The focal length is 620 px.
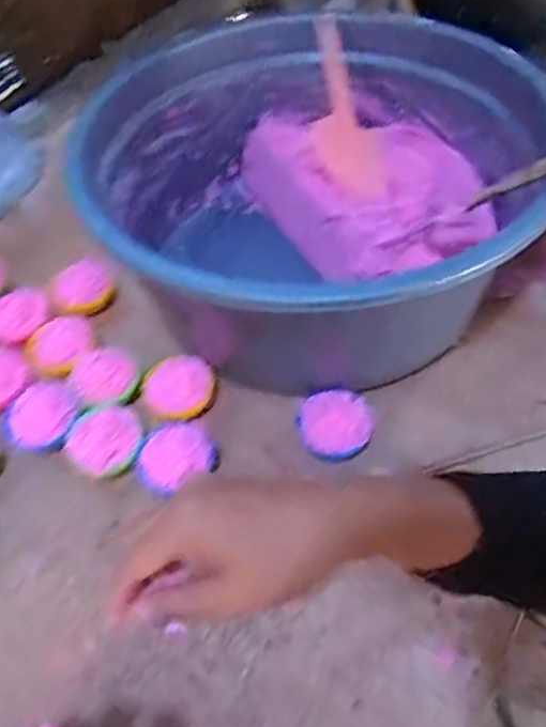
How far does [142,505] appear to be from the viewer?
18.84 inches

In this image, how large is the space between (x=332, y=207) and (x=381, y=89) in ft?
0.550

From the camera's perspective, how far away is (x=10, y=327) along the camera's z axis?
577 millimetres

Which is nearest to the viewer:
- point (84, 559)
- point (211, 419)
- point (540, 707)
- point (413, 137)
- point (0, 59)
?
point (84, 559)

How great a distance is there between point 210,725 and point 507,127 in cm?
54.7

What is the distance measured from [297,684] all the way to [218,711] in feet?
0.176

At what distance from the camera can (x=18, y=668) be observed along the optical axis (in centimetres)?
43.4

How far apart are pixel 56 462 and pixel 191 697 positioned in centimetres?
20.2

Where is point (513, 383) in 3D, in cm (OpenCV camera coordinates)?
(21.0, 1.7, 54.5)

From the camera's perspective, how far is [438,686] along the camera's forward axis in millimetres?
412

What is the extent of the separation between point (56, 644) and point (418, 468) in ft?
0.995

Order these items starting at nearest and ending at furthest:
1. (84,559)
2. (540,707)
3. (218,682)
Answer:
(218,682) → (84,559) → (540,707)

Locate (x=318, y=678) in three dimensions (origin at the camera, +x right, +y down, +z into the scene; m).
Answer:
(0.030, 0.206, 0.415)

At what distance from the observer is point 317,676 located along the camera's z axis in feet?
1.364

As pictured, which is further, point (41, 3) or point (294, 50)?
point (41, 3)

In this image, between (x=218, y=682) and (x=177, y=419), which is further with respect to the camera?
(x=177, y=419)

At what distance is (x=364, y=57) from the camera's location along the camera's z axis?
0.619 m

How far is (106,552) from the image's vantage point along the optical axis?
470 mm

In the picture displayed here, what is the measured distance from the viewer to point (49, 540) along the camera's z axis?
0.476 metres

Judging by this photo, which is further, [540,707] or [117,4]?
[540,707]

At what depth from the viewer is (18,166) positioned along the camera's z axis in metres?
0.771

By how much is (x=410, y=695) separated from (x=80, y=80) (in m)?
0.913

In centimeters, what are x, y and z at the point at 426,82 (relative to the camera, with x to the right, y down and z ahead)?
(15.3, -28.0, 60.8)
